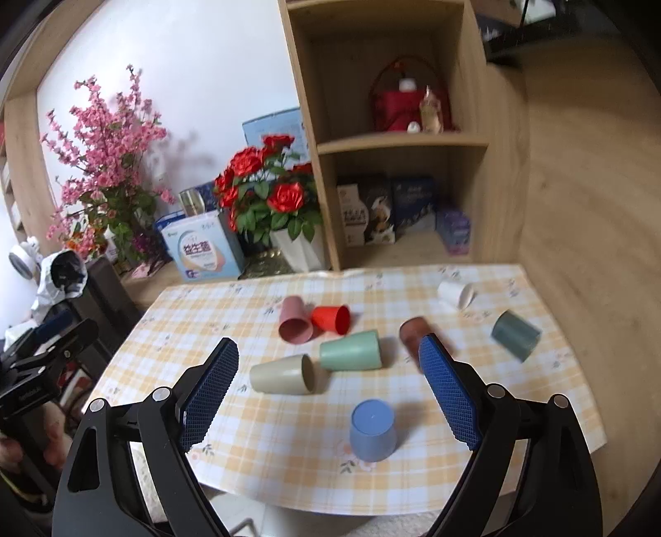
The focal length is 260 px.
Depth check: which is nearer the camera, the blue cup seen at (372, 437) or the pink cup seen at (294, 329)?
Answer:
The blue cup
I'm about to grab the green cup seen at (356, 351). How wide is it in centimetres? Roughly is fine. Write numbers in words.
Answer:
Six centimetres
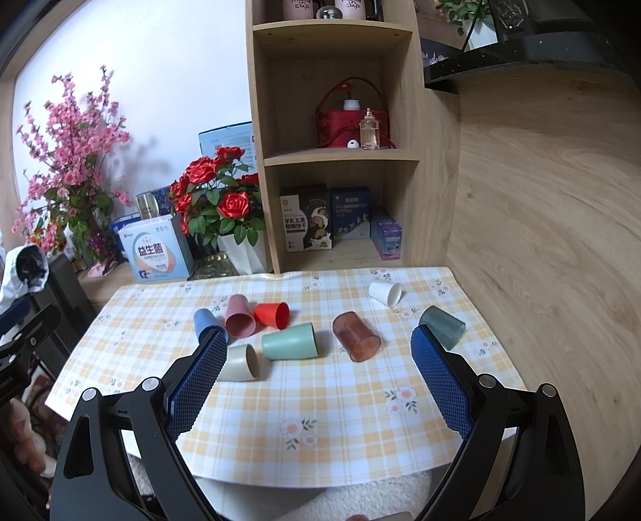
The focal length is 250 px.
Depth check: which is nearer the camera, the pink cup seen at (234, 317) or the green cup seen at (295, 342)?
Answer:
The green cup
